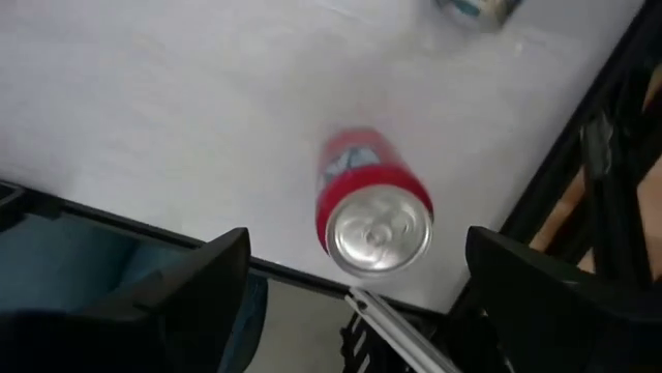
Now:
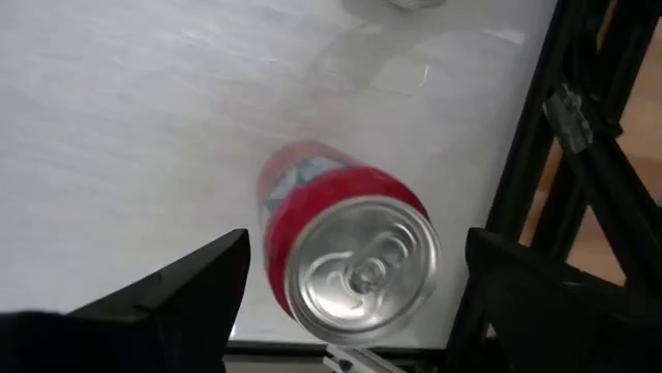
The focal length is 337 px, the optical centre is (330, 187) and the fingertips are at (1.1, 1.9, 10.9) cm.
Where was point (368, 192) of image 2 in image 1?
[392, 183]
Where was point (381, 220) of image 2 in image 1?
[396, 204]
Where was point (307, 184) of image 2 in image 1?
[352, 170]
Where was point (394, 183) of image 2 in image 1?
[412, 182]
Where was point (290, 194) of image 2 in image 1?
[339, 173]
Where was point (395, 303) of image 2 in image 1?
[395, 257]
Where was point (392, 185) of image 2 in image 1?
[410, 183]
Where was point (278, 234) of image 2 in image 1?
[326, 199]
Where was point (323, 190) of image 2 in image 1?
[361, 176]
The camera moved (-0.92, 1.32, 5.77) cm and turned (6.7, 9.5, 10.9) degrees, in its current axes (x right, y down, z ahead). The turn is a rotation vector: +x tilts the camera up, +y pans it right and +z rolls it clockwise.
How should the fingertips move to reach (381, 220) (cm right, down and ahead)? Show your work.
Same point in image 1: (396, 204)
Lens distortion: small
Without the rotation = (396, 204) rotated by (-6.7, -9.5, -10.9) degrees = (346, 236)
Parallax in x = 346 - 381 = -35 px
Pixels from centre = 346 - 330 = 16 px
Depth = (focal length · move right - pixels from centre · move ahead) / parallax = (337 · (-0.92) - 16 · 5.77) / (-35) = (-310.04 - 92.32) / (-35) = -402.36 / (-35) = 11.5 cm
Right of the camera = (x - centre x) · depth / focal length = (381 - 330) · 11.5 / 337 = 1.7 cm
Down from the camera = (y - centre y) · depth / focal length = (220 - 187) · 11.5 / 337 = 1.1 cm
From the fingertips = (right, down, depth) - fingertips = (1.7, 1.1, 11.5) - (1.1, 1.9, 10.9) = (0.6, -0.8, 0.6) cm
Would the fingertips close on that exact spot? maybe
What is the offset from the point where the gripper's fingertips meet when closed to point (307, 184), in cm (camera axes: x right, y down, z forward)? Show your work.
Same point in image 1: (352, 170)
Lens distortion: small
Without the rotation = (352, 170) rotated by (-6.7, -9.5, -10.9) degrees = (296, 211)
Parallax in y = 211 - 184 = 27 px
Pixels from centre = 211 - 187 = 24 px
Depth = (focal length · move down - pixels from centre · move ahead) / parallax = (337 · 1.32 - 24 · 5.77) / 27 = (444.84 - 138.48) / 27 = 306.36 / 27 = 11.3 cm
Right of the camera = (x - centre x) · depth / focal length = (307 - 330) · 11.3 / 337 = -0.8 cm
Down from the camera = (y - centre y) · depth / focal length = (184 - 187) · 11.3 / 337 = -0.1 cm
From the fingertips = (right, down, depth) - fingertips = (-0.8, -0.1, 11.3) - (1.1, 1.9, 10.9) = (-1.9, -2.0, 0.4) cm
Would the fingertips close on that exact spot? maybe
